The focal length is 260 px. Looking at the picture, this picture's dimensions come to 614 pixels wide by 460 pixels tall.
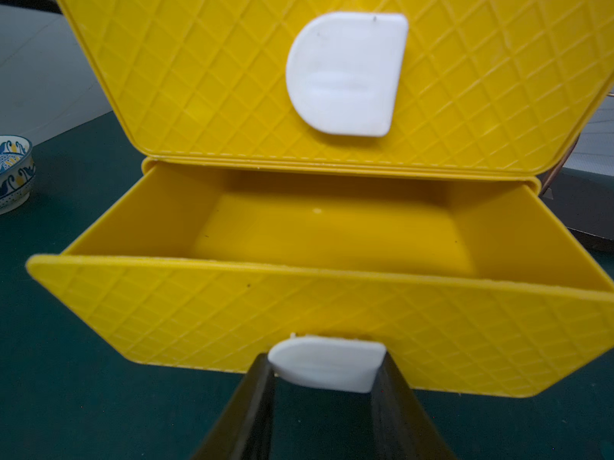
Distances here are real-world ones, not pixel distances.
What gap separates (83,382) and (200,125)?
0.690 feet

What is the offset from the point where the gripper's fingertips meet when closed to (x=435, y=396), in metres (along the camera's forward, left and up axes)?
(0.096, -0.094, -0.067)

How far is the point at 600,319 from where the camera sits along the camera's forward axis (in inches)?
2.95

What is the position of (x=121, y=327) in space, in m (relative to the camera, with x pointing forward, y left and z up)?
(0.098, 0.069, -0.034)

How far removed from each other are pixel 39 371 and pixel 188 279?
0.745ft

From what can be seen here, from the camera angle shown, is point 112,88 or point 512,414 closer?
point 112,88

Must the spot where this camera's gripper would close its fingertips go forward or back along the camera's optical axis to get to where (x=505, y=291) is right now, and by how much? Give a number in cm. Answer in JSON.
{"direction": "back", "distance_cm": 2.5}

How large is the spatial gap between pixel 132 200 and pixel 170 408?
15.0cm

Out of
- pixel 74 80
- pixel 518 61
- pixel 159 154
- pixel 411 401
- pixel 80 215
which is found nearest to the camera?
pixel 411 401

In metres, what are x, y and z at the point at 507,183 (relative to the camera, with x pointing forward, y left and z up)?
(0.135, -0.107, 0.023)

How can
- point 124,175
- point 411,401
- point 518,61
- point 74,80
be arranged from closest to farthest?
point 411,401 → point 518,61 → point 124,175 → point 74,80

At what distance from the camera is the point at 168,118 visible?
108 millimetres

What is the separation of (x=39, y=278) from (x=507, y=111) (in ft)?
0.56

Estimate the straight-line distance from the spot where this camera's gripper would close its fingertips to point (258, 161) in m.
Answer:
0.08

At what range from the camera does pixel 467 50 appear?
0.277ft

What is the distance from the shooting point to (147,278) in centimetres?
7.9

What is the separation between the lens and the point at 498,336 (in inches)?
3.27

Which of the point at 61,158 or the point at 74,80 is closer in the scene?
the point at 61,158

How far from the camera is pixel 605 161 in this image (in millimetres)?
392

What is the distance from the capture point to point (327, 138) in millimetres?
107

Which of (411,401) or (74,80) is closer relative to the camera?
(411,401)

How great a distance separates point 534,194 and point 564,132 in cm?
2.8

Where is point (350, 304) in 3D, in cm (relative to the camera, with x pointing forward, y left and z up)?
(7.9, -1.3, -2.1)

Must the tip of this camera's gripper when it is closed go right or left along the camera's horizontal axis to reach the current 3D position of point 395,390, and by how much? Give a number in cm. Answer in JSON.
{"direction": "right", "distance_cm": 2.1}

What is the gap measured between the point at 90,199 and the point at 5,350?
0.19 metres

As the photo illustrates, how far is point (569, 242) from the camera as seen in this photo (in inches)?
3.84

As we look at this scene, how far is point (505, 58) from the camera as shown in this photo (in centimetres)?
8.5
